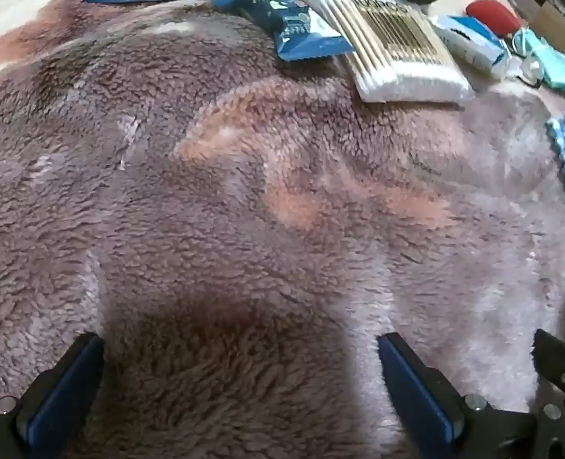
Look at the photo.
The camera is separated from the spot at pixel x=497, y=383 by 95 mm.
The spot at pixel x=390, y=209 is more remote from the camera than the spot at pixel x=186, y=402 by 49 mm.
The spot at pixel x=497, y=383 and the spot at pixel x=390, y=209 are 87 mm apart.
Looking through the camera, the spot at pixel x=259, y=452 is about 79 mm away.
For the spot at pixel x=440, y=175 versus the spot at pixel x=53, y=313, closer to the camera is the spot at pixel x=53, y=313.
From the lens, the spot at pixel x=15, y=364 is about 72 mm away.
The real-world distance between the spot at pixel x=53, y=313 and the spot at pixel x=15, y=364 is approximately 25 mm.
